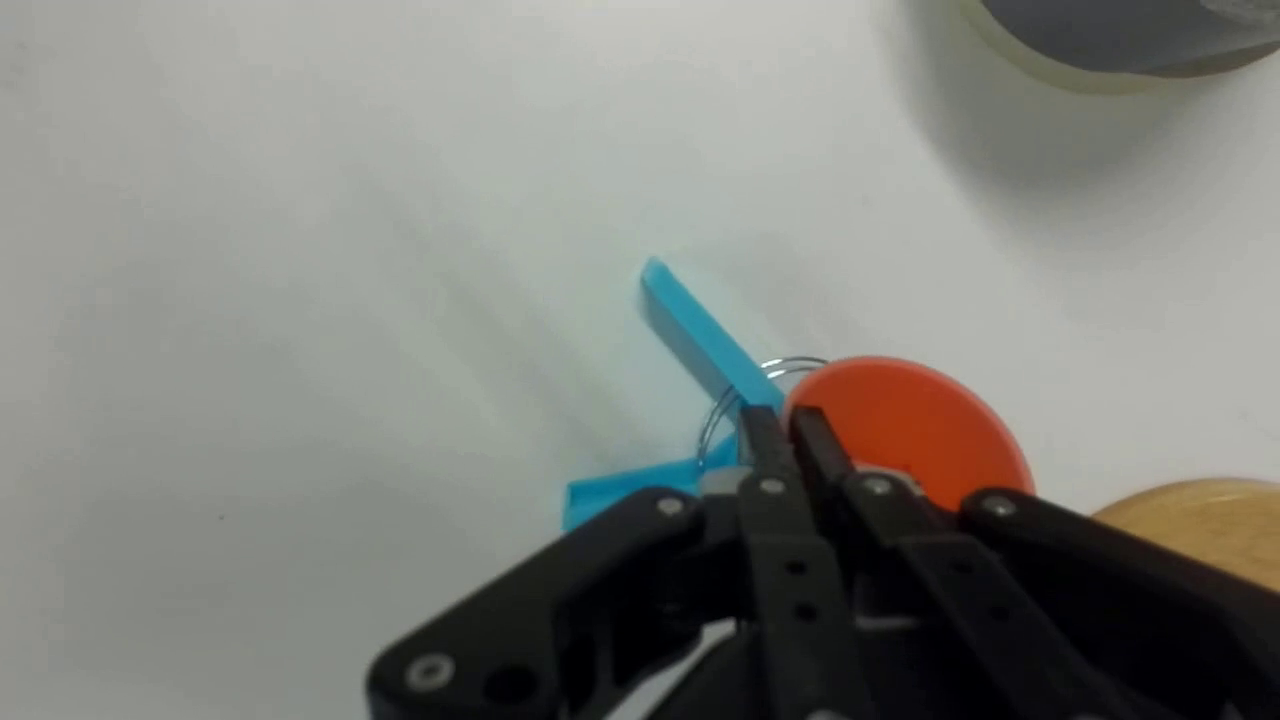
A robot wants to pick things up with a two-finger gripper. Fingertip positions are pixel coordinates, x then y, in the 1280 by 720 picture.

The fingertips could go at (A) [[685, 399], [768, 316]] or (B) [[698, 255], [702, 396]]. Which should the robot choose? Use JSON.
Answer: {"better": "A", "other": "slips"}

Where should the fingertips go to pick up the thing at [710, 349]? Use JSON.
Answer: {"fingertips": [[664, 363], [742, 294]]}

